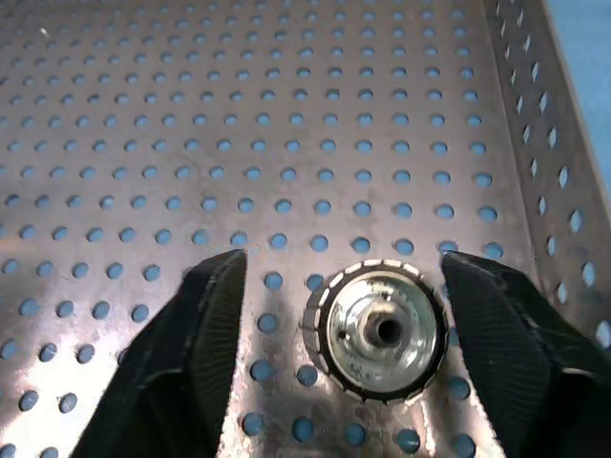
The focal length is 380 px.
1. Tell me the distance between the camera and the roller at (386, 329).
12.0 centimetres
2. depth of point (489, 216)
14.5 centimetres
3. Depth check: which is nearer the camera, point (597, 188) or point (103, 86)?
Point (597, 188)
4. Compute the depth of point (359, 81) in camera coordinates.
18.3 centimetres
5. Camera-to-point (53, 335) range?
14.0 centimetres
6. What is the distance between the camera and point (487, 286)?
7.9 centimetres
7. For this image, determine the depth of point (374, 368).
11.8 centimetres
8. Based on this photo, what's the distance between the roller at (386, 329) and point (597, 188)?
7.7 centimetres
